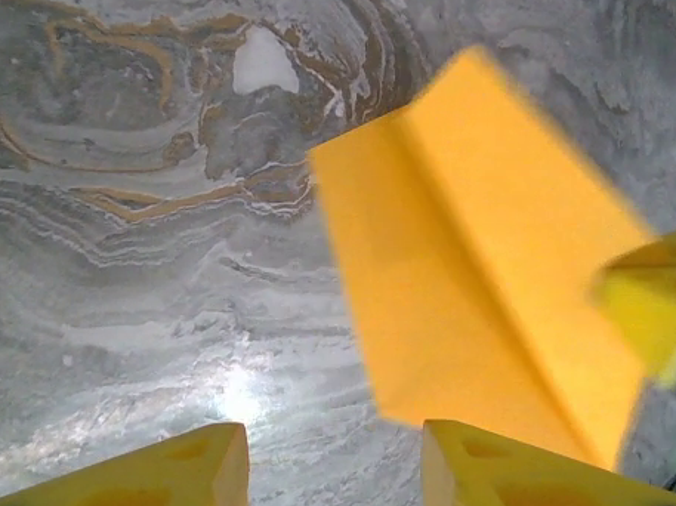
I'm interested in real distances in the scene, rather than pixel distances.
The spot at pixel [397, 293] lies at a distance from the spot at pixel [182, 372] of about 80 millimeters.
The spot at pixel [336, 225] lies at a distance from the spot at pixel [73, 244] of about 79 millimeters.
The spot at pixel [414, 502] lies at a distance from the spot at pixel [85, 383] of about 147 millimeters.
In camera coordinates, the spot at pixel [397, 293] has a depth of 201 millimeters.
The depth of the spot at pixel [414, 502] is 231 millimeters.
